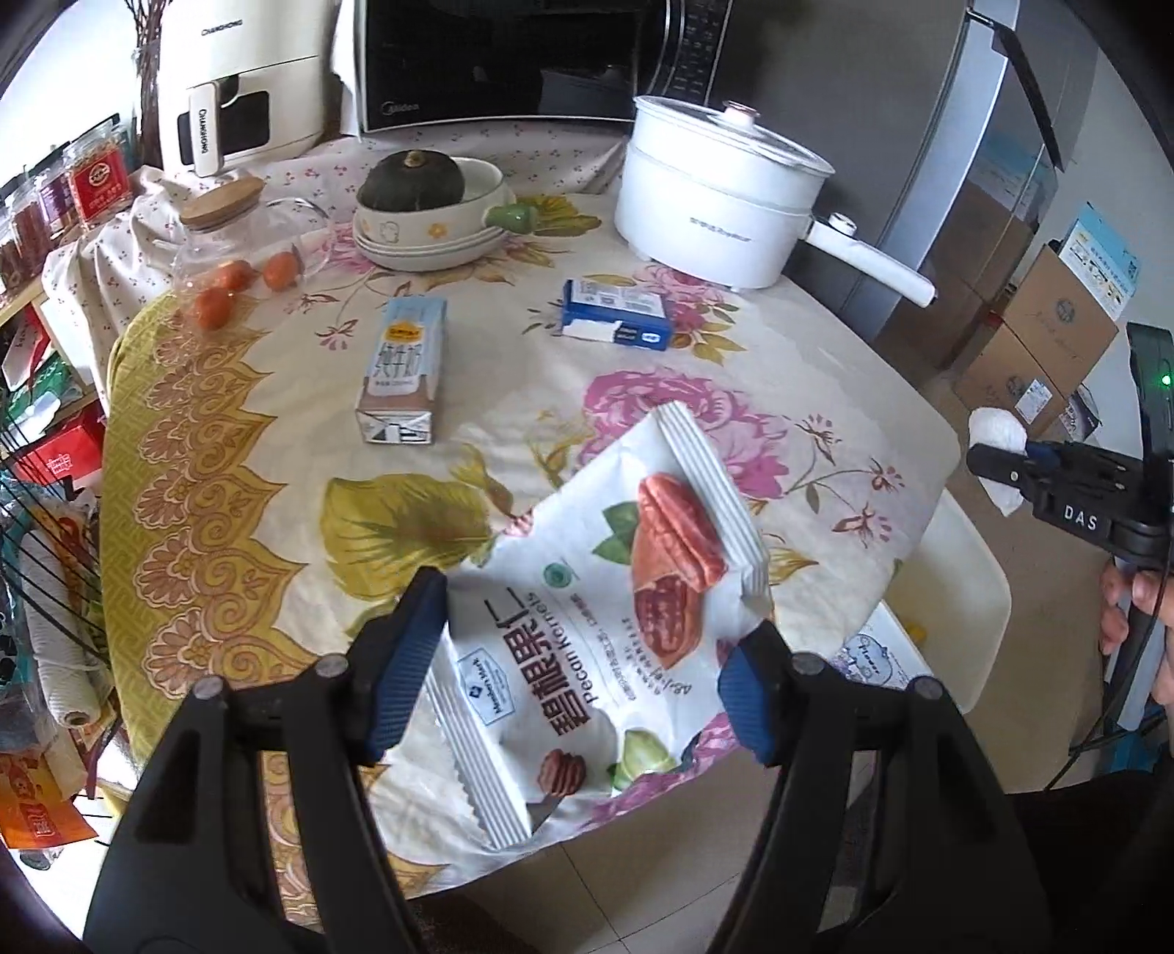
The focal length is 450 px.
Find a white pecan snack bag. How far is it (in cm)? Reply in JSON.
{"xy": [577, 667], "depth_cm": 10.4}
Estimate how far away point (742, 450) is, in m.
0.32
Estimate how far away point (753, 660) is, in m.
0.08
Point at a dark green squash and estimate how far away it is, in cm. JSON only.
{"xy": [413, 180], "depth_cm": 33.2}
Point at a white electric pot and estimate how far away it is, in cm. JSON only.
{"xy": [715, 194], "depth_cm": 35.9}
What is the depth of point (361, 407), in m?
0.25
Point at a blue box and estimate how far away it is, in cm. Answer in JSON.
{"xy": [596, 312], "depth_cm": 34.8}
